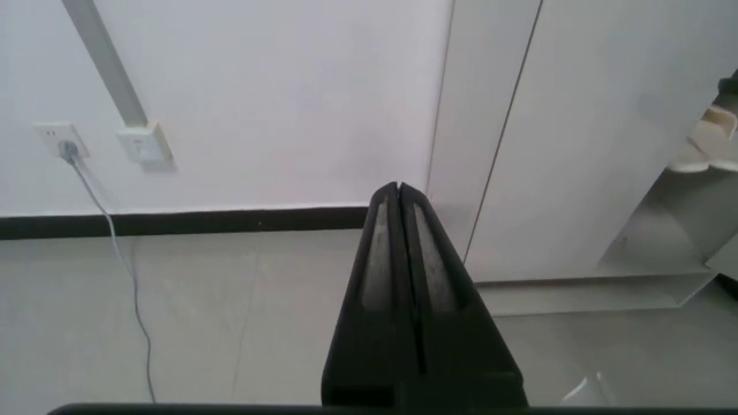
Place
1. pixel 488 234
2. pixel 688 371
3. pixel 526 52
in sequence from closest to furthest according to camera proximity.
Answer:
pixel 526 52
pixel 488 234
pixel 688 371

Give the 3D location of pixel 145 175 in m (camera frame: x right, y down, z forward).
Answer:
(-0.407, -0.065, 0.693)

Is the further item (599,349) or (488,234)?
(599,349)

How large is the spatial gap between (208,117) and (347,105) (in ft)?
0.769

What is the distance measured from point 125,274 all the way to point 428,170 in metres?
0.630

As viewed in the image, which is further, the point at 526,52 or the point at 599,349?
the point at 599,349

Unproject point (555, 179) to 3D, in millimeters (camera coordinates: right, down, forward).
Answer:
(234, -38, 456)

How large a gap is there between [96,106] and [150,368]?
1.450 ft

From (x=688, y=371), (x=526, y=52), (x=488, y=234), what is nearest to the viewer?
(x=526, y=52)

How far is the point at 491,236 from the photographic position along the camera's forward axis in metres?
0.522

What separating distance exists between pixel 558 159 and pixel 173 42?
21.69 inches

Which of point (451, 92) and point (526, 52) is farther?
point (451, 92)

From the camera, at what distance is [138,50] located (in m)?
0.548

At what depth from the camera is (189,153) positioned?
67.0 centimetres

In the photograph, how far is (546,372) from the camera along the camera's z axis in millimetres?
637

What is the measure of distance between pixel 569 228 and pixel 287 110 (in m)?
0.474

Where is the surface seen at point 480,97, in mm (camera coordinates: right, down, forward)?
(137, -135, 443)

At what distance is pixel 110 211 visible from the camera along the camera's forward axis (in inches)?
29.24

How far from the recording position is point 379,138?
67.5 centimetres

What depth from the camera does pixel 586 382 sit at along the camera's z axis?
0.630 m

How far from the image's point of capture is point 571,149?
425mm

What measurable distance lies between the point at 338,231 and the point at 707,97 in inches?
24.08

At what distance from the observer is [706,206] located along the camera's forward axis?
2.033ft
